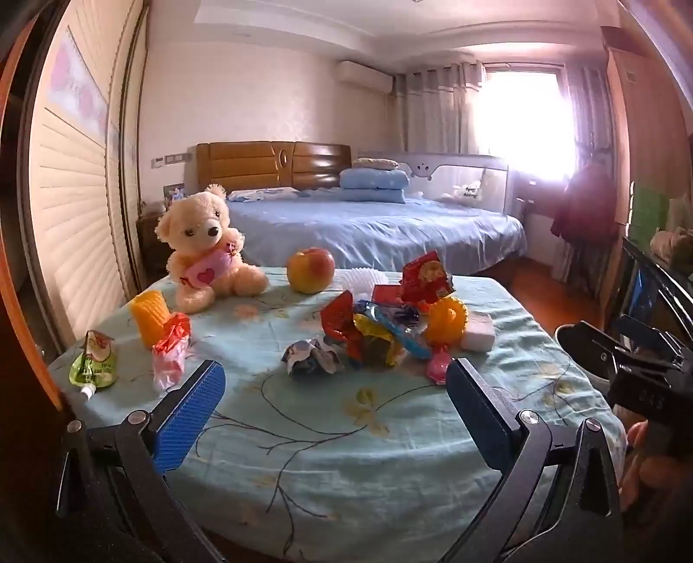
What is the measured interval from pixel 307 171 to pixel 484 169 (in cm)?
178.8

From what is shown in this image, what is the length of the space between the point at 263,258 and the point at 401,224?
485 mm

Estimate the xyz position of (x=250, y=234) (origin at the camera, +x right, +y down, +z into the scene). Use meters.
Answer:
(-0.322, -0.197, 0.997)

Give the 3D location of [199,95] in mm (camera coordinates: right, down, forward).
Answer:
(-1278, -1797, 1828)

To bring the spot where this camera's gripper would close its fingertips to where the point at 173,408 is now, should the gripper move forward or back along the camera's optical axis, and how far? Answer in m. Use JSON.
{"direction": "back", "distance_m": 0.061}

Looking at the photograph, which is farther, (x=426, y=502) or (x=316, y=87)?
(x=316, y=87)

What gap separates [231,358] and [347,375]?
0.487 feet

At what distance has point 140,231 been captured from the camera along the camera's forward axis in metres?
1.69

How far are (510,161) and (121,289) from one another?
2.56 metres

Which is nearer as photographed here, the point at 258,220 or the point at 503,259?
the point at 258,220

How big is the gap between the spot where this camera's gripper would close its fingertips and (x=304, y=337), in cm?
25.5

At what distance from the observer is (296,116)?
8.166 ft

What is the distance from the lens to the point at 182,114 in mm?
1818

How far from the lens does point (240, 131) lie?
2211 mm

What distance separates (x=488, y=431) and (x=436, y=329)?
0.28 meters

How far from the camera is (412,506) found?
5.92 inches

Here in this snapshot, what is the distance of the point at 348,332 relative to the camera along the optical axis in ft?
1.05

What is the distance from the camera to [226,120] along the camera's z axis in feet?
6.86

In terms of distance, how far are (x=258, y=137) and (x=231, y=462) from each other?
109.87 inches

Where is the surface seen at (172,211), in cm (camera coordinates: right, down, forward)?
(-27.8, -12.6, 39.0)

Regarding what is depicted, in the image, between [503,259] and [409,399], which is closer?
[409,399]

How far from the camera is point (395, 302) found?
0.40m

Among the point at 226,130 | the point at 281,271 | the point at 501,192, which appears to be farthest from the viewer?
the point at 226,130

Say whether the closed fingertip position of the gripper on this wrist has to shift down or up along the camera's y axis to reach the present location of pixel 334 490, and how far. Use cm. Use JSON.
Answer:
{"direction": "down", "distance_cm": 13.1}

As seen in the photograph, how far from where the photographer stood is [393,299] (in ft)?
1.33

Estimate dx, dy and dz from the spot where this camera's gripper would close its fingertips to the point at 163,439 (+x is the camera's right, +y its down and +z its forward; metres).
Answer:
(-0.051, 0.012, -0.072)

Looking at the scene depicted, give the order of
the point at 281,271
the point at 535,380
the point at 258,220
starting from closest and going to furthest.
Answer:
the point at 535,380 < the point at 281,271 < the point at 258,220
